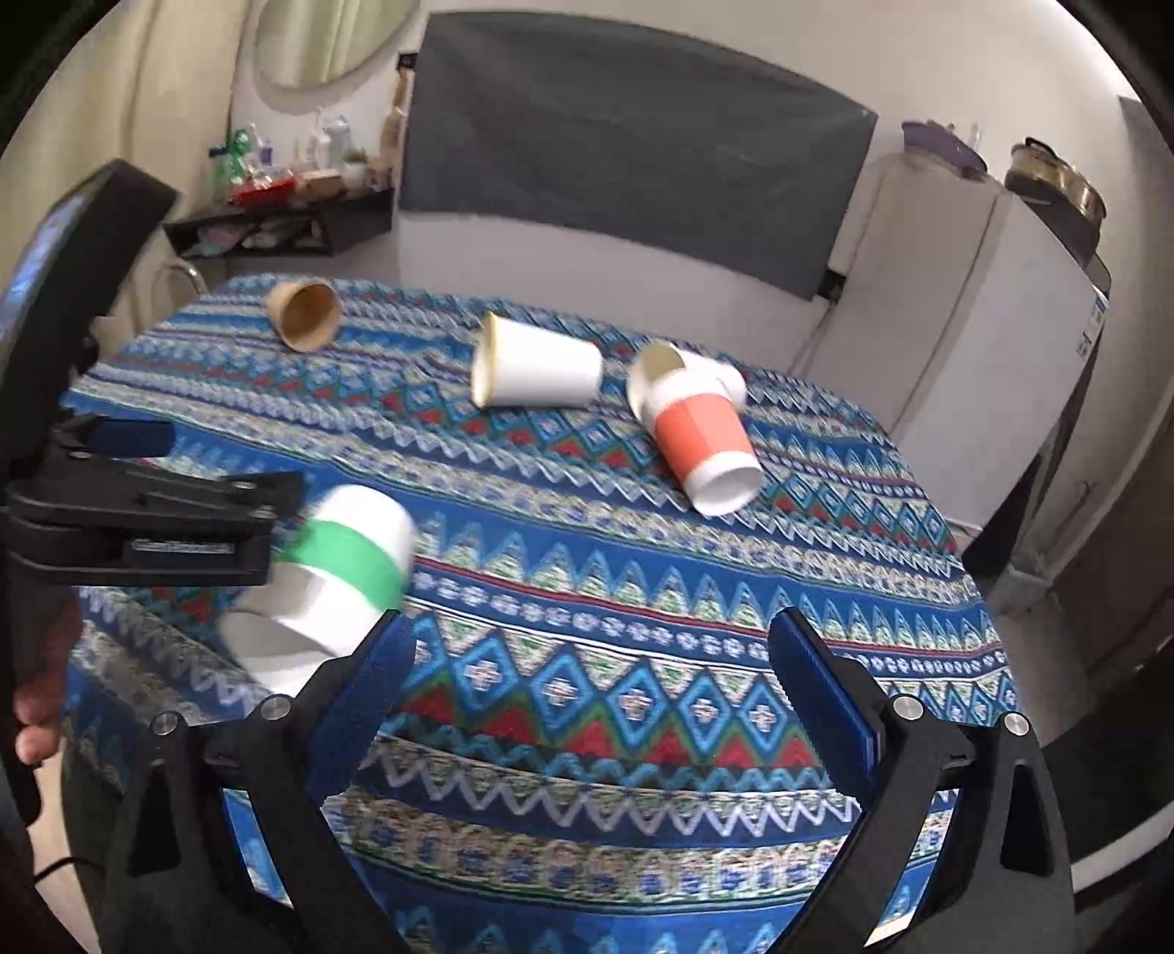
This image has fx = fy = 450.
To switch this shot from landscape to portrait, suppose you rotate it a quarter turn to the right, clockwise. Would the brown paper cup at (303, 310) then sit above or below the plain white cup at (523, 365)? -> Above
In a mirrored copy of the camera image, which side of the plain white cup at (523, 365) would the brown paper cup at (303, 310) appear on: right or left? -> Right
